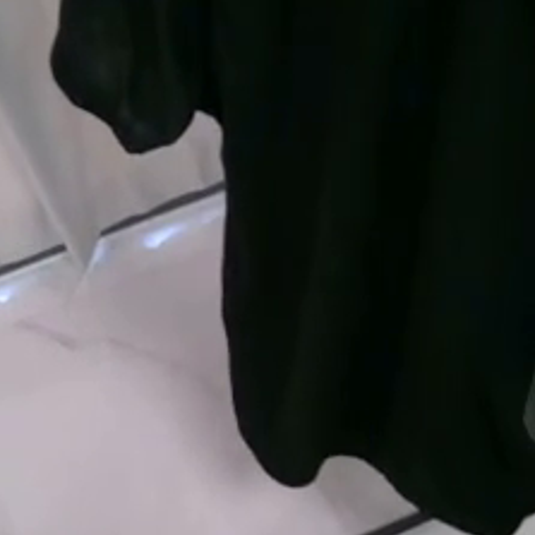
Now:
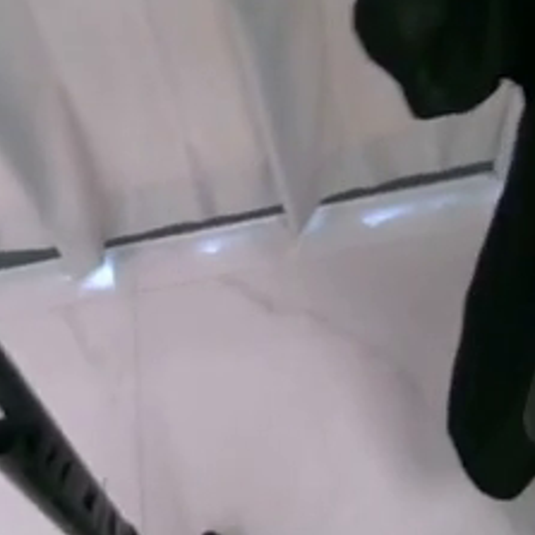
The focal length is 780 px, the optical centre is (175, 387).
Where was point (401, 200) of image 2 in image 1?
[175, 219]
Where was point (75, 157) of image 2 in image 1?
out of view
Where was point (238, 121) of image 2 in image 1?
[1, 169]
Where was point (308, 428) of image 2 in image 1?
[129, 453]
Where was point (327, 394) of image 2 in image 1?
[140, 417]
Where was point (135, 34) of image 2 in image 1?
out of view
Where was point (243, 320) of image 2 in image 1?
[46, 361]
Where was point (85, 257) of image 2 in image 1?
out of view
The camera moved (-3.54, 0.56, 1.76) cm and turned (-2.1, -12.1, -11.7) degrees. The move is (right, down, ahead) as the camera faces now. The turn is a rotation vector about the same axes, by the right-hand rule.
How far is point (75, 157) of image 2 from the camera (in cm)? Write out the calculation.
Match in image 1: out of view, so can't triangulate
Estimated depth ≈ 132.0 cm
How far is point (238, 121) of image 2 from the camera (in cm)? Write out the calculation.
Match in image 1: (1, 169)
Lens distortion: small
Corrected for the turn = (1, 169) rotated by (2.1, 12.1, 11.7) degrees = (216, 128)
Shift in x = 216 - 238 = -22 px
Pixels from centre = 216 - 175 = 41 px
Depth = (focal length * move right - pixels from centre * move ahead) / shift = (780 * (-3.54) - 41 * 1.76) / (-22) = (-2761.2 - 72.16) / (-22) = -2833.36 / (-22) = 128.8 cm
